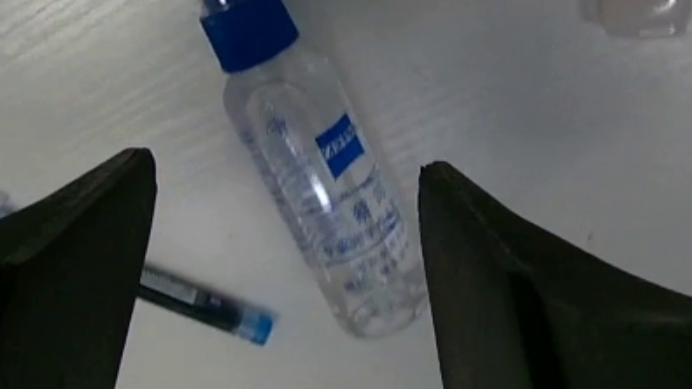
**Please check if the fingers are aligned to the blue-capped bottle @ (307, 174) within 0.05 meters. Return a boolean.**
True

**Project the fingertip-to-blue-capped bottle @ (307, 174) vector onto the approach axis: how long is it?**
0.018 meters.

